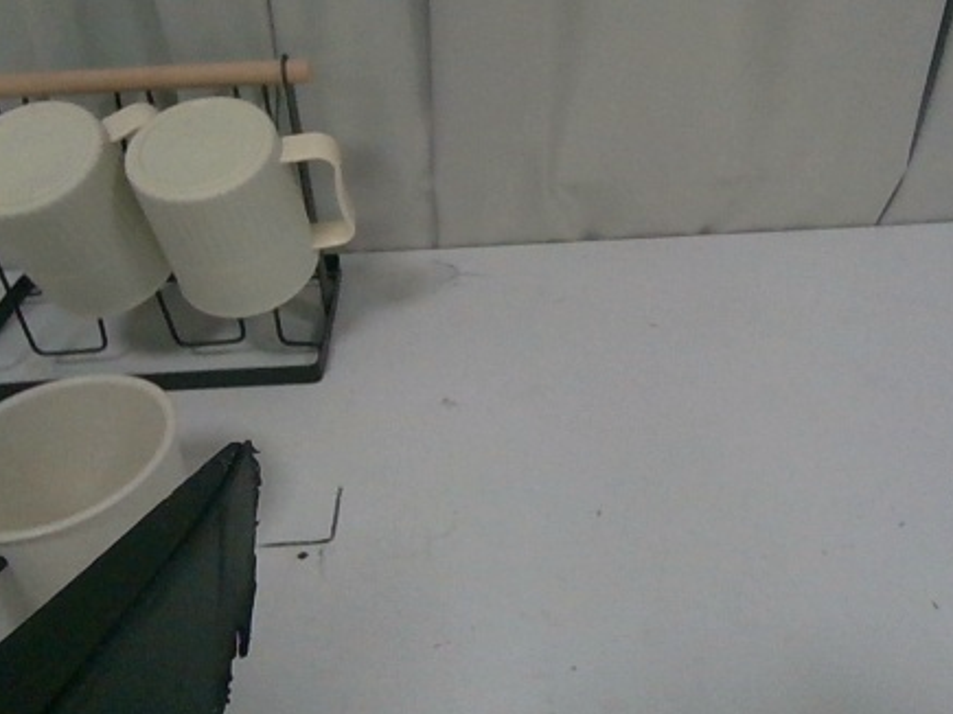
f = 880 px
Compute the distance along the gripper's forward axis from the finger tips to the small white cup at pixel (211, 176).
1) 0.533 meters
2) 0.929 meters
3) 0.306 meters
3)
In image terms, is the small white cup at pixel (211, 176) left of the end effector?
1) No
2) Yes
2)
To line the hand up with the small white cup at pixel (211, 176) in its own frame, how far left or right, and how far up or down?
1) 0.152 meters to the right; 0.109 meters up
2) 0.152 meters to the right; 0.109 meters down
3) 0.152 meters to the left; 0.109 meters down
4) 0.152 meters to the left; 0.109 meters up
3)
